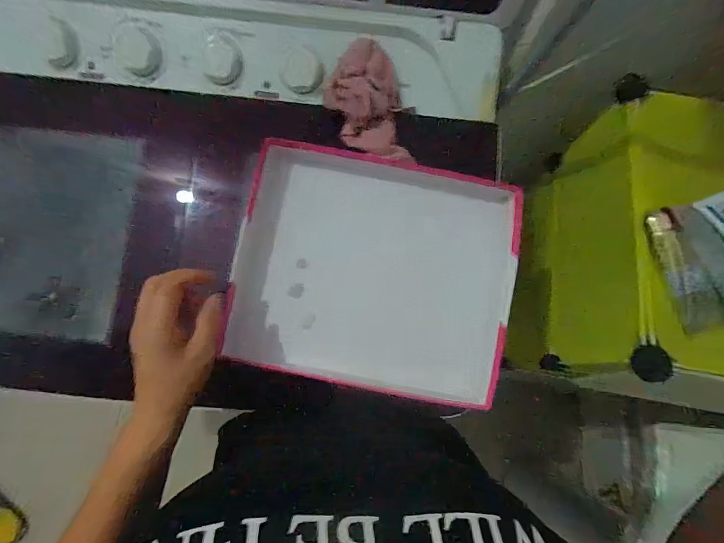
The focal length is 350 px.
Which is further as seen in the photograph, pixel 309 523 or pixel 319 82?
pixel 319 82

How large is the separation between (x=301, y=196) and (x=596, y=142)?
397 millimetres

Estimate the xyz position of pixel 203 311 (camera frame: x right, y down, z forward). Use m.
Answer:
(-0.149, 0.037, 0.327)

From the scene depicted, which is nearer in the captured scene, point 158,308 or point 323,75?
point 158,308

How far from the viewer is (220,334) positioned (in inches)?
13.17

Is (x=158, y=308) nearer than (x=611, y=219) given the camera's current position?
Yes

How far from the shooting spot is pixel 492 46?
434 mm

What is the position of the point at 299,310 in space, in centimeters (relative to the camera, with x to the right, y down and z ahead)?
(-7.6, 4.7, 42.2)

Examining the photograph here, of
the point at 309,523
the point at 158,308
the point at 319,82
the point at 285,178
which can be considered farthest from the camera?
the point at 319,82

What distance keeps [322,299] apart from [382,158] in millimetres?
188

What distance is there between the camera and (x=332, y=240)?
43.4 centimetres

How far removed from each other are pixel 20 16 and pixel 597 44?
718 millimetres

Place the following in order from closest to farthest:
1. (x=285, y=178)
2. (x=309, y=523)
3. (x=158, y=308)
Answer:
(x=309, y=523), (x=158, y=308), (x=285, y=178)

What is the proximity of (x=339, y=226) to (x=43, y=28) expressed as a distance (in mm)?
448

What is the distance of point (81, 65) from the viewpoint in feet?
1.50

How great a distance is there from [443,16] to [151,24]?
0.37m

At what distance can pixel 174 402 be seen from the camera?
289 mm

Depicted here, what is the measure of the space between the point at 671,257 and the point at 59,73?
2.569 feet

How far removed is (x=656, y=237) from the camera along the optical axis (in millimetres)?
390

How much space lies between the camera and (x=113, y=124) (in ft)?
1.45

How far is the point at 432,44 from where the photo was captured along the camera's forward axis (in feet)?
1.47

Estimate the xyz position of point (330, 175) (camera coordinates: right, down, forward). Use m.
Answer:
(-0.038, -0.116, 0.420)

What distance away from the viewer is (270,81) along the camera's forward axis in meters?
0.46
